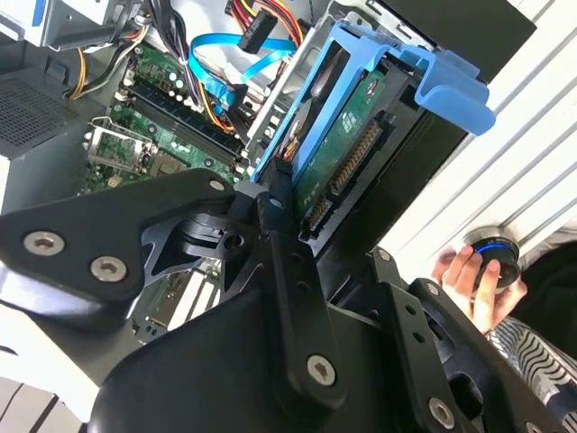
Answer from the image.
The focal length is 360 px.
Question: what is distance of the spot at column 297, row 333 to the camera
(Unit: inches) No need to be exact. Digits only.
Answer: 3

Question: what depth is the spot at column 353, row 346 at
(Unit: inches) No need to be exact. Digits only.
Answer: 3

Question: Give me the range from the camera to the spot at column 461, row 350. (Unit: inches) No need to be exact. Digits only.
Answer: 4

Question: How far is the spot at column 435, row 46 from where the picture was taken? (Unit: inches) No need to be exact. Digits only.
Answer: 8

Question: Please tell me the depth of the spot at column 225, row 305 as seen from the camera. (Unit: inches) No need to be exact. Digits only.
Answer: 3

